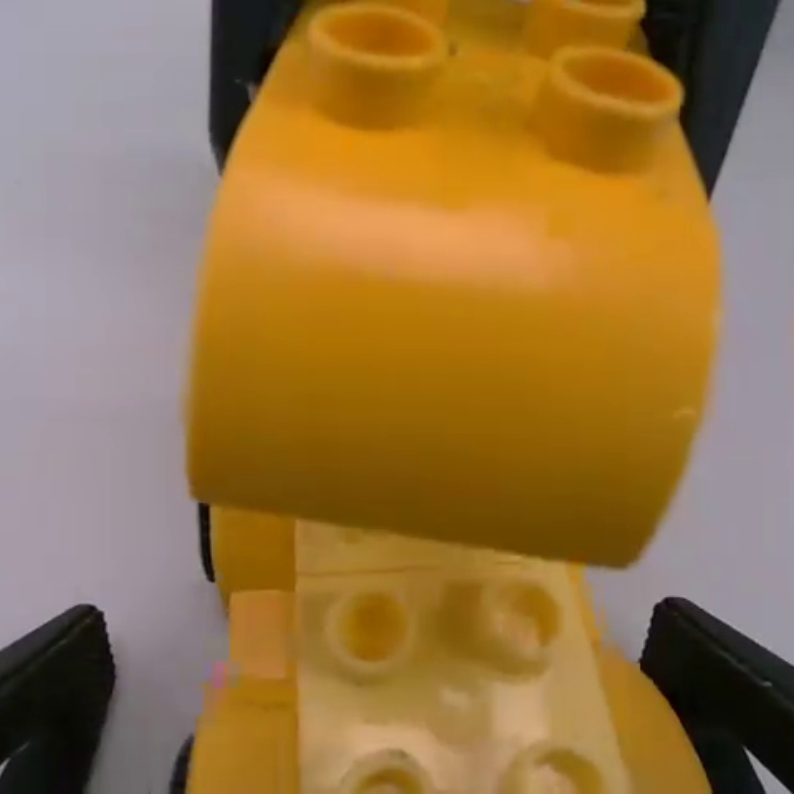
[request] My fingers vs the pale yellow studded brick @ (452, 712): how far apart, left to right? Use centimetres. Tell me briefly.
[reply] From here, 0.7 centimetres to the right.
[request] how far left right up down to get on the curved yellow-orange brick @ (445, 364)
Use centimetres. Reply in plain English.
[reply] 0.4 centimetres to the right and 5.8 centimetres up to line up with the curved yellow-orange brick @ (445, 364).
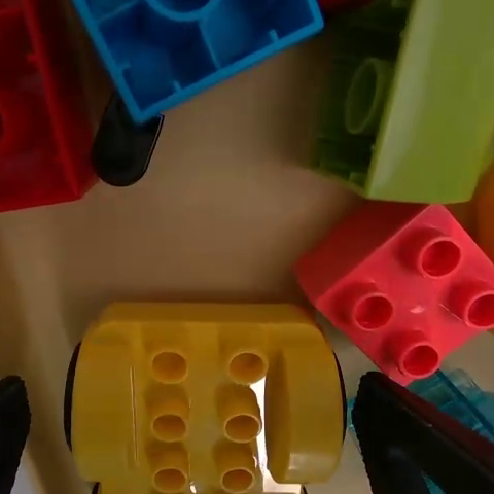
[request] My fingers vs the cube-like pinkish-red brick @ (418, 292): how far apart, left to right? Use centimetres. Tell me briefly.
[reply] From here, 4.7 centimetres to the right.
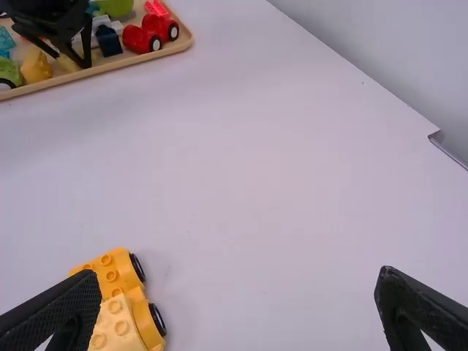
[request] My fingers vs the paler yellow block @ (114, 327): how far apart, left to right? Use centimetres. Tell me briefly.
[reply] From here, 8.4 centimetres to the left.
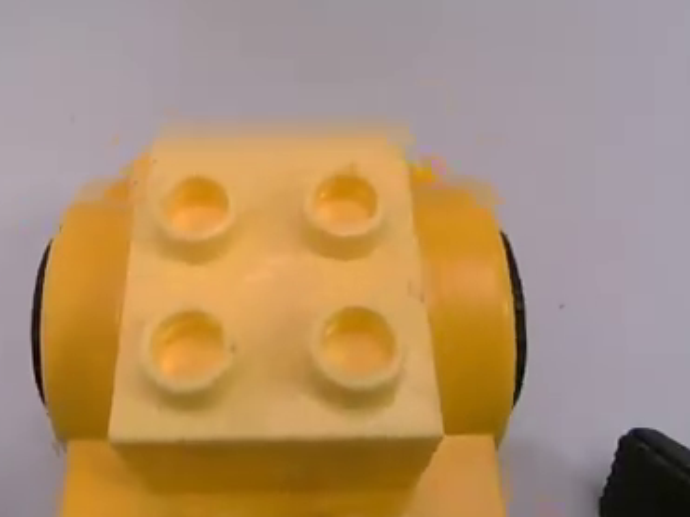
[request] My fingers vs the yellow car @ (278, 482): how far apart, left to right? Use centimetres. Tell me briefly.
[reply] From here, 0.2 centimetres to the right.
